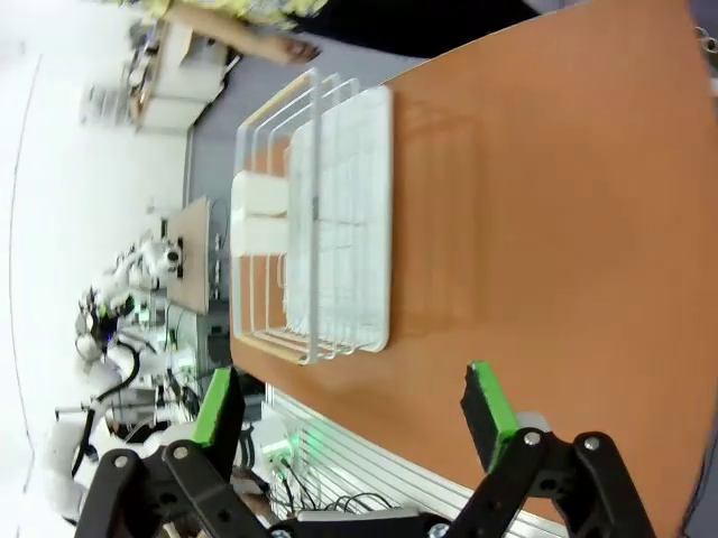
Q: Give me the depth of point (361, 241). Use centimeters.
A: About 65 centimeters
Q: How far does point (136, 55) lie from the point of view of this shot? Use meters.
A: About 3.53 meters
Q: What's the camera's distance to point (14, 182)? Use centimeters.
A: About 319 centimeters
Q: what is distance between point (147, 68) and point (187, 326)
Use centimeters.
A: About 307 centimeters
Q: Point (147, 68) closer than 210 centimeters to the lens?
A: No
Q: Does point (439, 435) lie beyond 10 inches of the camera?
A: Yes
